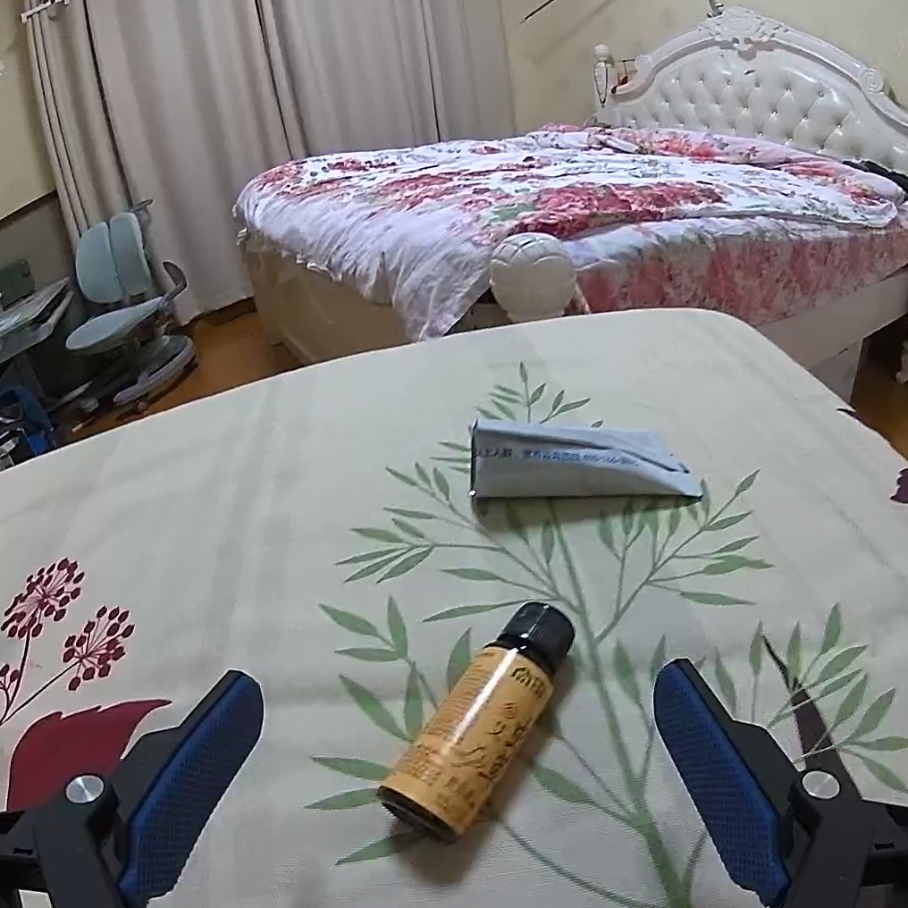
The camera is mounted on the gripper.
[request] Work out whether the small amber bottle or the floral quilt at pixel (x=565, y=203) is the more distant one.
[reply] The floral quilt.
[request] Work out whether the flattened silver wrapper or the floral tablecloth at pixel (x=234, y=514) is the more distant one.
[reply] The floral tablecloth.
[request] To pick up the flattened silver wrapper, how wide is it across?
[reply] 0.027 m.
